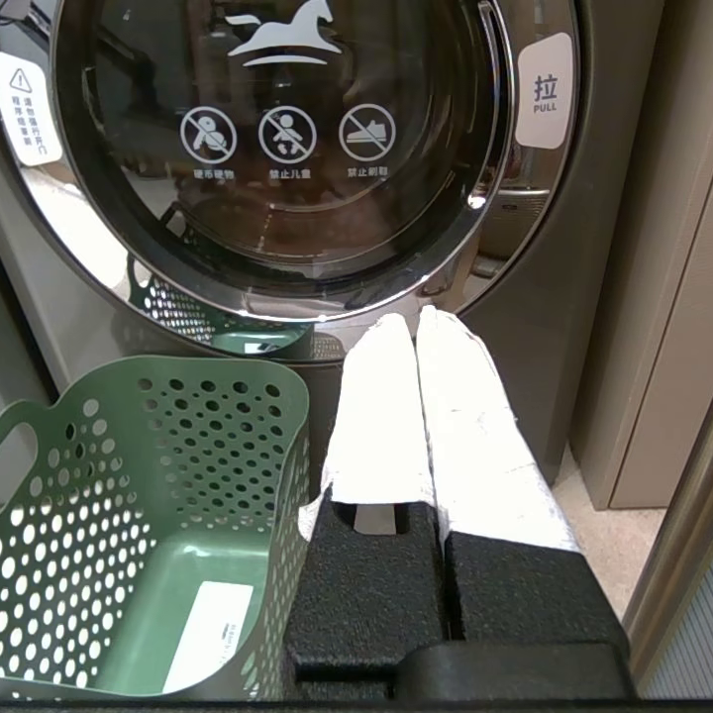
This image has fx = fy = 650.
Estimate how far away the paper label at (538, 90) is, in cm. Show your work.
Actual size ≈ 4.9 cm
Edge pixels: (520, 90), (573, 91)
Size in pixels = √((573 − 520)² + (91 − 90)²) = 53 px
Depth = focal length × actual size ÷ size in pixels = 650 × 4.9 ÷ 53 = 60.1 cm
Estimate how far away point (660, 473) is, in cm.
88.0
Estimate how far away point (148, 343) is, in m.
0.751
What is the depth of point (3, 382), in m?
0.827
